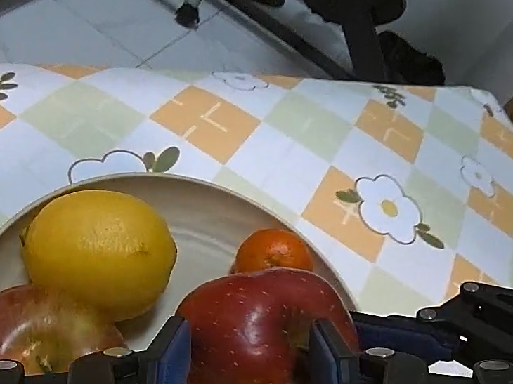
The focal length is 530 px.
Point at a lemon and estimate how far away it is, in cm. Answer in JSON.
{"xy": [101, 246], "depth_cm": 19.2}
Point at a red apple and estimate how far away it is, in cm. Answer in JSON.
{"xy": [34, 326], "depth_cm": 15.9}
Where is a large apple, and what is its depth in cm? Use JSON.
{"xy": [249, 322], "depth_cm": 15.2}
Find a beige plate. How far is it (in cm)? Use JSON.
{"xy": [210, 221], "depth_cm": 26.8}
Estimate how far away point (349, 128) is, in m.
0.385
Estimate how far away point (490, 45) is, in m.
1.220
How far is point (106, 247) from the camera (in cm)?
19.2
